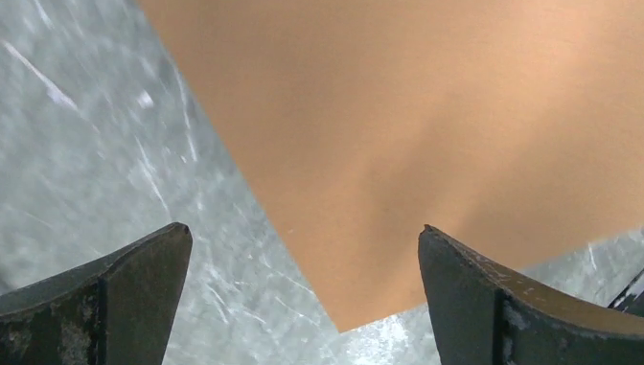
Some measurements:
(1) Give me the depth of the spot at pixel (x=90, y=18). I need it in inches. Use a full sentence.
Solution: Looking through the camera, the spot at pixel (x=90, y=18) is about 14.1 inches away.
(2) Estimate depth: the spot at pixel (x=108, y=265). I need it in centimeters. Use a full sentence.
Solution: The z-distance from the camera to the spot at pixel (x=108, y=265) is 10.0 centimeters.
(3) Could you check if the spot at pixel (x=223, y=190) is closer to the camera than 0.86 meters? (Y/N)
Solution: Y
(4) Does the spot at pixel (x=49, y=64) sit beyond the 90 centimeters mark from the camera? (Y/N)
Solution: N
